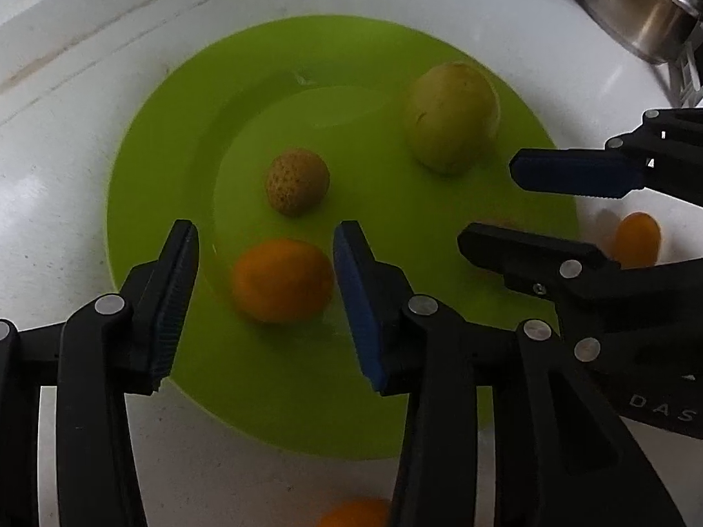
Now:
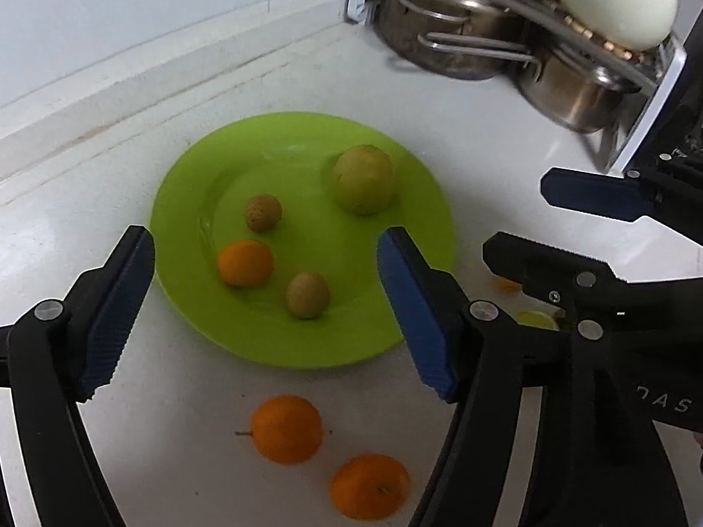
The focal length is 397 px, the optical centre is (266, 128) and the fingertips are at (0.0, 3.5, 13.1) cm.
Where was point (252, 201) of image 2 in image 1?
[279, 165]
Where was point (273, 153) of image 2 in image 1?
[310, 74]
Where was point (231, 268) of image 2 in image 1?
[255, 288]
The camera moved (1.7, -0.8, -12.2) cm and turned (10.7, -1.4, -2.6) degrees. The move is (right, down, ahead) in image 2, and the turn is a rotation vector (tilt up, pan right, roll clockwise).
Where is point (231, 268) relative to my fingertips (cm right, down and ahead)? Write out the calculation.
Match in image 1: (255, 288)
Lens distortion: small
With the camera's turn undone = (255, 288) rotated by (-10.7, 1.4, 2.6) degrees = (254, 382)
Parallax in y = 382 - 268 = 114 px
Pixels from centre = 382 - 128 = 254 px
Depth = (focal length * move down - pixels from centre * move ahead) / parallax = (397 * (-0.8) - 254 * (-12.2)) / 114 = (-317.6 - (-3098.8)) / 114 = 2781.2 / 114 = 24.4 cm
Right of the camera ≈ -2.2 cm
Down from the camera ≈ 9.0 cm
Offset = (right, down, depth) - fingertips = (-2.2, 9.0, 24.4) - (0.0, 3.5, 13.1) = (-2.2, 5.5, 11.3) cm
Between the fingers? no
